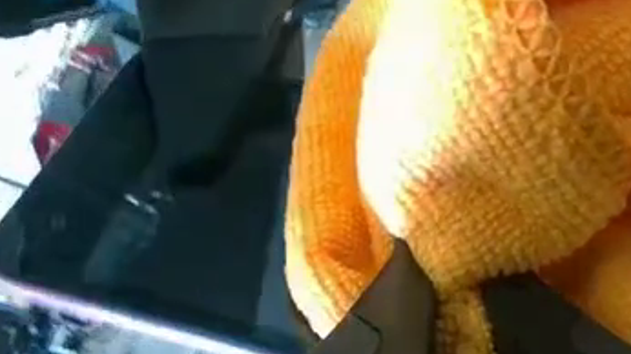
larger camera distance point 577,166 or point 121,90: point 121,90
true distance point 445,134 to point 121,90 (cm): 11
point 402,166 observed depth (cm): 9
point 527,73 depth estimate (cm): 8
